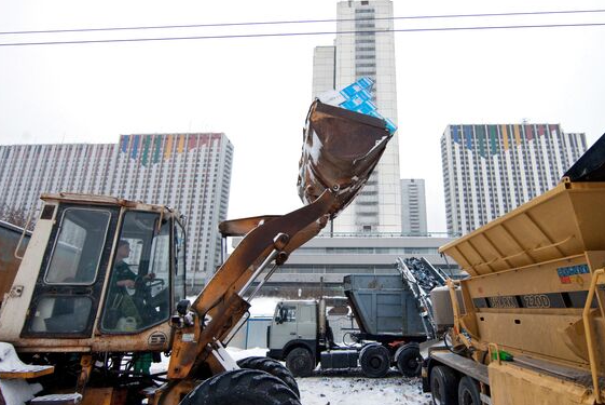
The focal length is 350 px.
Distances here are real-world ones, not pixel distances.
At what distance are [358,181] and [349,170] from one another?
0.90 ft

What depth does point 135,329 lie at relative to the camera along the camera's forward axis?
354cm

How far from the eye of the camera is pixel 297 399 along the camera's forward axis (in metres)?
3.10

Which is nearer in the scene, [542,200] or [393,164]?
[542,200]

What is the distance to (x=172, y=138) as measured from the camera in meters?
75.3

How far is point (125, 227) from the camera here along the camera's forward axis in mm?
3809

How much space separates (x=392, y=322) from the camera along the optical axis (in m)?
11.1

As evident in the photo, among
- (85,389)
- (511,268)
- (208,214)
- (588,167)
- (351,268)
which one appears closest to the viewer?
(588,167)

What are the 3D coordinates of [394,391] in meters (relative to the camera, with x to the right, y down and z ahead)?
(2.23, 4.60, 8.33)

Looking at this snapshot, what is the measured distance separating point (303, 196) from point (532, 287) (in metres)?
2.89

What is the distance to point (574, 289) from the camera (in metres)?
3.32

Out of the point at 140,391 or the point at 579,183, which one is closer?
the point at 579,183

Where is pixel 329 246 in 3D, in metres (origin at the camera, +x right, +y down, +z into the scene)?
(4.51, 7.43, 58.01)

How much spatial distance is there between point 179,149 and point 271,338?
6907 cm

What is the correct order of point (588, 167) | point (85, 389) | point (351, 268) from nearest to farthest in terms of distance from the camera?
point (588, 167), point (85, 389), point (351, 268)

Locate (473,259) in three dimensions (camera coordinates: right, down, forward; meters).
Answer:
(2.57, 0.86, 5.18)

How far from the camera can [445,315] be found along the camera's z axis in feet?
22.3

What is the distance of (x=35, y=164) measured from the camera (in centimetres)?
6407

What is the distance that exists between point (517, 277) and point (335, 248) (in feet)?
178

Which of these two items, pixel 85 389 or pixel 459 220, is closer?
pixel 85 389

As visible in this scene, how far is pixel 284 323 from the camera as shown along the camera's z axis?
11116 millimetres

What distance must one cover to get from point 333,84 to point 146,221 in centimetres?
8029

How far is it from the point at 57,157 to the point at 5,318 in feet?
257
